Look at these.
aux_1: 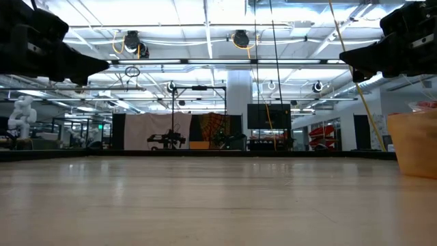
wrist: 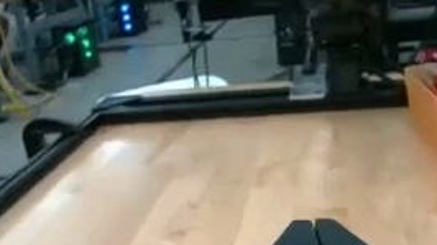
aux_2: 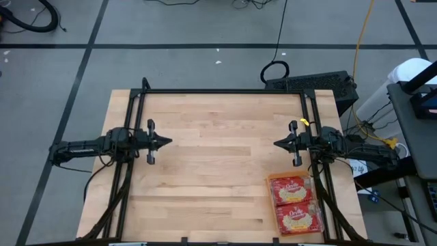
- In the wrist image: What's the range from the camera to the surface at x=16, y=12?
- 185.5 inches
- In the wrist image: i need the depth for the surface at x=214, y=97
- 32.9 inches
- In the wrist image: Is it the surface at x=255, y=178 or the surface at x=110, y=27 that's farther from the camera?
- the surface at x=110, y=27
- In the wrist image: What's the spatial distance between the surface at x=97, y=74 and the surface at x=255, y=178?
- 181.7 inches
